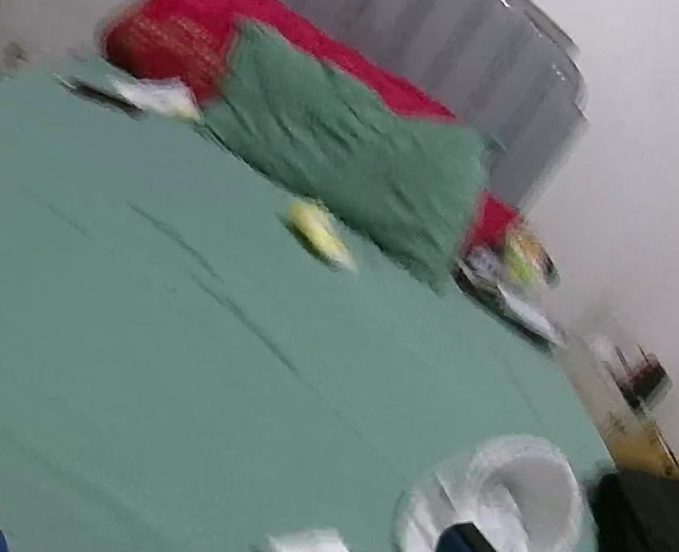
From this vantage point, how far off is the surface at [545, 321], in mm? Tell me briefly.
Close to 1379 mm.

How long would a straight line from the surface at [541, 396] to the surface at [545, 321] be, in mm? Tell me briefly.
408 mm or so.

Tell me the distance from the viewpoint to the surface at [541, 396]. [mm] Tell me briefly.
Around 1024 mm.

